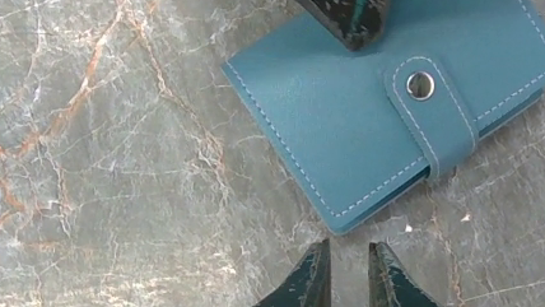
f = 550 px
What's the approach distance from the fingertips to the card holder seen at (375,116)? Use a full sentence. Moving straight along its axis, the tool tip reaches the level of the card holder seen at (375,116) after 5.8 cm.
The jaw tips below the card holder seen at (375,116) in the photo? Yes.
